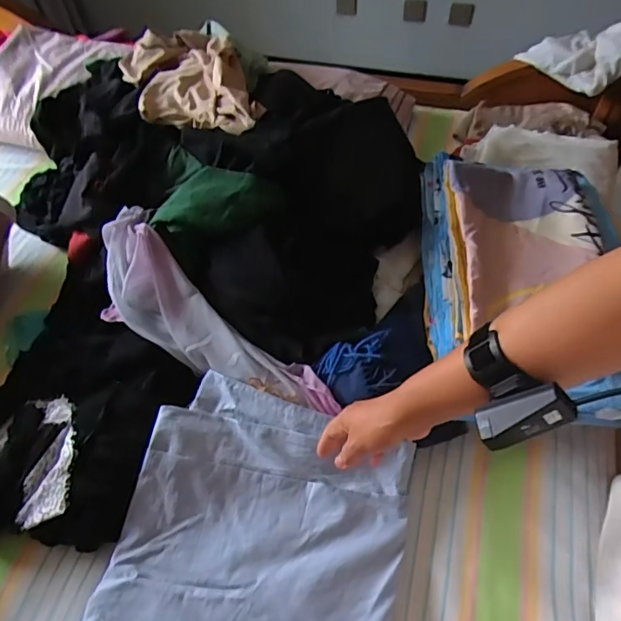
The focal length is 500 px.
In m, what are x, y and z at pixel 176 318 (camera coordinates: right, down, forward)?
(-0.193, 0.012, 0.715)

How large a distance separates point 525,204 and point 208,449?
0.619 m

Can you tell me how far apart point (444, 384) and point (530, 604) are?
1.195 feet

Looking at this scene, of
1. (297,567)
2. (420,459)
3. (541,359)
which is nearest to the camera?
(541,359)

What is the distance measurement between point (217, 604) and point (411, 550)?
0.770 ft

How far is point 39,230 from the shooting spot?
3.147 feet

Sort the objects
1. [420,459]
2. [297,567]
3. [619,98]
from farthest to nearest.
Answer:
[619,98]
[420,459]
[297,567]

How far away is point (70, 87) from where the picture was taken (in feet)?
3.372

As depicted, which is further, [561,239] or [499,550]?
[561,239]

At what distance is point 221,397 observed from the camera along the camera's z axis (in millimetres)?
687

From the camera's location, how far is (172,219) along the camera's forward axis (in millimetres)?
710

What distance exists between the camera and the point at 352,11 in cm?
209.7

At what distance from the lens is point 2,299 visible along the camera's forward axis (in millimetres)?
868

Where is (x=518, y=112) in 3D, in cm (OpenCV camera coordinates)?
(46.8, -44.5, 111.7)

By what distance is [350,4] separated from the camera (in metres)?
2.042

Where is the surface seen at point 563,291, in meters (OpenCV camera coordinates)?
(0.184, -0.014, 0.362)

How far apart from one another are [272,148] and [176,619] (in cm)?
62.1

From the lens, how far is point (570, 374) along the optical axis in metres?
0.378

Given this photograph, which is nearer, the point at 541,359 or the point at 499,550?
the point at 541,359

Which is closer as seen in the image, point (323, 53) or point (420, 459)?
point (420, 459)

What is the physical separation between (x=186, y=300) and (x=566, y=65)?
3.042 ft

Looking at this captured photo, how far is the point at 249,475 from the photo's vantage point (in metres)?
0.645

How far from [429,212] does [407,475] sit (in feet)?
1.388
